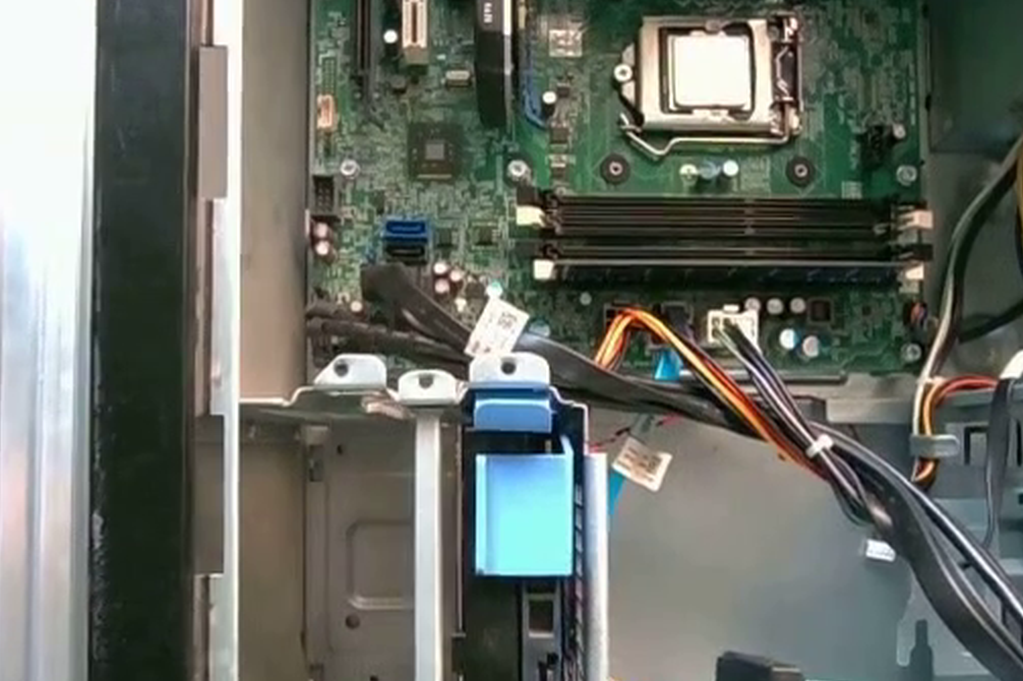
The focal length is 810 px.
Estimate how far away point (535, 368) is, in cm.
17.4
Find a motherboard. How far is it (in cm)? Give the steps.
Position in the image: (576, 122)
Edge pixels: (314, 153), (920, 153)
Apparent size = 920 − 314 = 606 px
Physical size ≈ 24.3 cm
Distance = focal length × physical size ÷ apparent size = 810 × 24.3 ÷ 606 = 32.5 cm
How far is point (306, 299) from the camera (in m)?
0.31
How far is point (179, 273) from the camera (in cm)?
15.5
